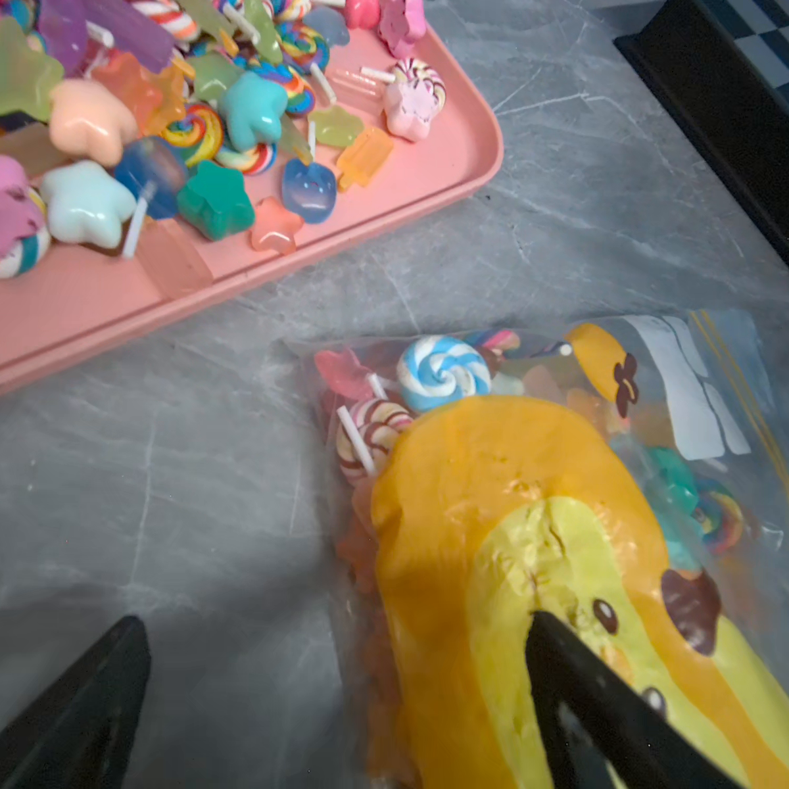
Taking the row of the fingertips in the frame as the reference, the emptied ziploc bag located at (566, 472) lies above it.
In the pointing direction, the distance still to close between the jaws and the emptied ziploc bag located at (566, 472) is 2.8cm.
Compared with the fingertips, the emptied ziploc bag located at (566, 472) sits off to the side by 5.7cm right.
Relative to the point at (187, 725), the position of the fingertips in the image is higher.
